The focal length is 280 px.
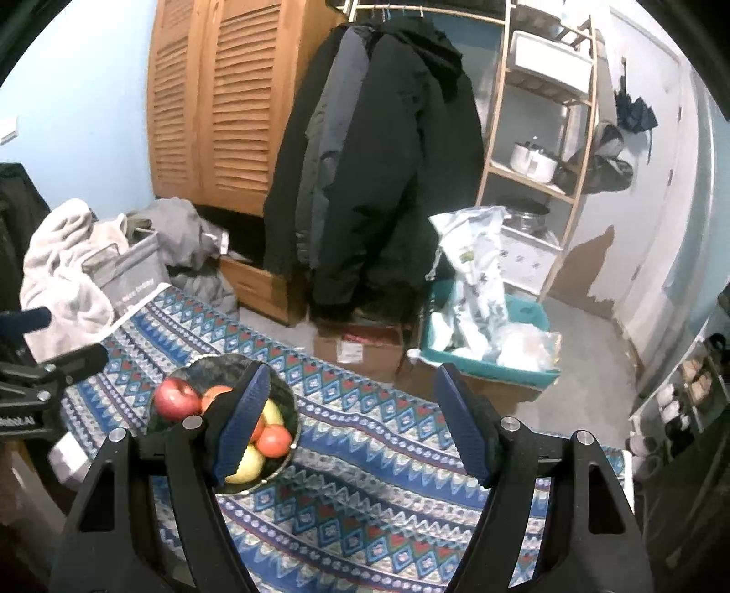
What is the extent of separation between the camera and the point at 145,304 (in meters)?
0.524

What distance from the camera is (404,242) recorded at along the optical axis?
2.225ft

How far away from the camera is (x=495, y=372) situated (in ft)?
1.791

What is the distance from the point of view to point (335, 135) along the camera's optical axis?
537 mm

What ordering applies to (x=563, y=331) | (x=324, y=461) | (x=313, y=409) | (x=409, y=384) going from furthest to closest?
(x=563, y=331) > (x=409, y=384) > (x=313, y=409) > (x=324, y=461)

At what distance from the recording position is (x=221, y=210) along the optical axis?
1.007 m

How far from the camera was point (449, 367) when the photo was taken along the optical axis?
10.6cm

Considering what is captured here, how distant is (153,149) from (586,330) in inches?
93.83

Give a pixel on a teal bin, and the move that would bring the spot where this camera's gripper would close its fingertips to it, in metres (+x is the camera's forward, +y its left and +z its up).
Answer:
(493, 365), offset (0.409, -0.300, -0.115)

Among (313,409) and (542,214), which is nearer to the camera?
(313,409)

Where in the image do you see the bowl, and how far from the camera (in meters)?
[215, 365], 0.431 meters

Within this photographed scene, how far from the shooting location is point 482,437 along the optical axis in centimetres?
6.7

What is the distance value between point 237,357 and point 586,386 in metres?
1.389

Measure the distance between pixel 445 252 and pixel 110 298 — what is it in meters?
0.753

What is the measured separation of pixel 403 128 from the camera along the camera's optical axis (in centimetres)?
51.0

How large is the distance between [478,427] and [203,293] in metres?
1.010

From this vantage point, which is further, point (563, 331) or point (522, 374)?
point (563, 331)

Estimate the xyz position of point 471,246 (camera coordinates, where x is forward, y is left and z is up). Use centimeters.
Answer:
(55.2, -24.9, 10.3)

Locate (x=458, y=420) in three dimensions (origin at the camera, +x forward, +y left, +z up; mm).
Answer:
(85, -36, -43)
